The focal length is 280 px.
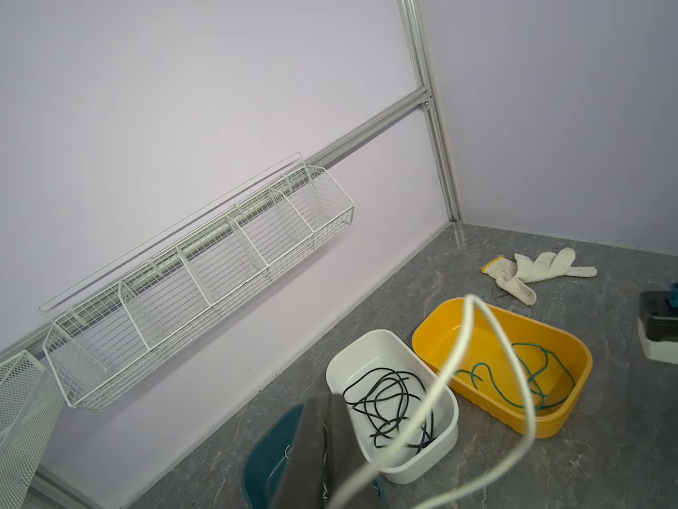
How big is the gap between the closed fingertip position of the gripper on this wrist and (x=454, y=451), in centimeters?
47.0

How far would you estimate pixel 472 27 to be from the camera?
0.68m

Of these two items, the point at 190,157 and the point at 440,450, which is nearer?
the point at 440,450

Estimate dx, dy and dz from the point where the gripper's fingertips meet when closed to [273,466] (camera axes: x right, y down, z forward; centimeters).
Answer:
(-11.5, 31.7, 43.2)

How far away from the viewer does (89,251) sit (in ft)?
1.61

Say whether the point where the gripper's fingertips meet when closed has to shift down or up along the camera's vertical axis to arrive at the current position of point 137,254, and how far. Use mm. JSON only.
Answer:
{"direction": "up", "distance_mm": 50}

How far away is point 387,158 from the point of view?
2.730 ft

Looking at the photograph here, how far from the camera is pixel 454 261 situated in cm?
81.2

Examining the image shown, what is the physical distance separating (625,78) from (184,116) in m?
0.82

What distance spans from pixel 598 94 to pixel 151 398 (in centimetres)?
108.8

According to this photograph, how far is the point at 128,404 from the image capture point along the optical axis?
1.922 ft

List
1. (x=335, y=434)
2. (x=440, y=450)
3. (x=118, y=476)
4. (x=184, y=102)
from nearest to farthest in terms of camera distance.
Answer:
(x=335, y=434) < (x=440, y=450) < (x=184, y=102) < (x=118, y=476)

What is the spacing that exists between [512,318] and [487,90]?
526mm

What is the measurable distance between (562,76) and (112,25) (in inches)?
33.45

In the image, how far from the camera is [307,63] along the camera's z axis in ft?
2.12

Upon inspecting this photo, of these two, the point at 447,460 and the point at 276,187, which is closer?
the point at 447,460

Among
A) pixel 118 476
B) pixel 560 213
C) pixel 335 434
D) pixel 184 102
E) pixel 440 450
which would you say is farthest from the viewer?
pixel 560 213

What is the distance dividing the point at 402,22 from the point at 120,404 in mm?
1089

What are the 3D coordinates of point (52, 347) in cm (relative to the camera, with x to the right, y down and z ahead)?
(-52.4, 15.9, 48.9)

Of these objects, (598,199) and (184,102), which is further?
(598,199)

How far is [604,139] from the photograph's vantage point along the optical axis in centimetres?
61.4

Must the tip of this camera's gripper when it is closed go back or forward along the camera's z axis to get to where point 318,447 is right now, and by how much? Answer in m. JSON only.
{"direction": "back", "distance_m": 0.024}

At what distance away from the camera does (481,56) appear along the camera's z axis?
70.0cm

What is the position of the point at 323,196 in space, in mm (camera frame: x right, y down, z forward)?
(-42, -139, 725)

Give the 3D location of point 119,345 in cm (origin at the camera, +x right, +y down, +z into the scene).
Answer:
(-44.0, 17.1, 54.5)

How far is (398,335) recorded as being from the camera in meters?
0.68

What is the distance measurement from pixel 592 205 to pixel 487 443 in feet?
1.86
